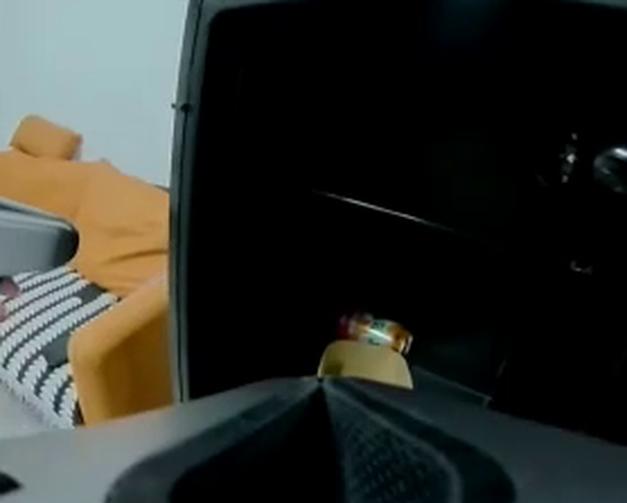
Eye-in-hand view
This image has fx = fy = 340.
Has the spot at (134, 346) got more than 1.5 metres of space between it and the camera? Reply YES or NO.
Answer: NO
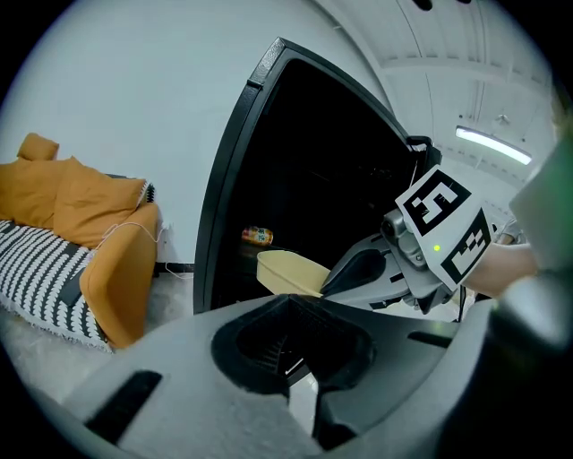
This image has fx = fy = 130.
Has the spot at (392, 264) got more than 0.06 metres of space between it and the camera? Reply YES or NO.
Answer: YES
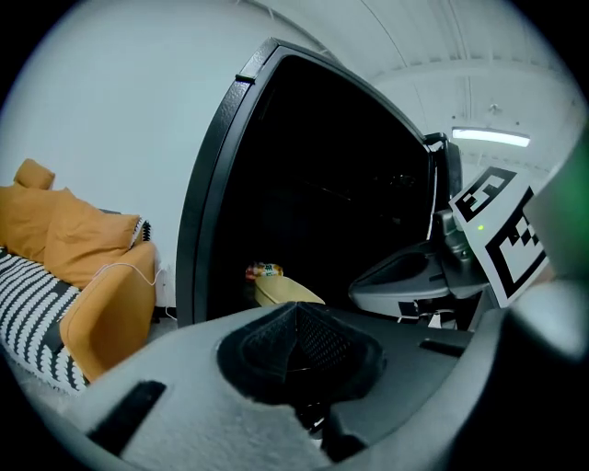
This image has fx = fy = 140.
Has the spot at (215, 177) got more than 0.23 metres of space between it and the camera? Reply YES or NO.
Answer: NO
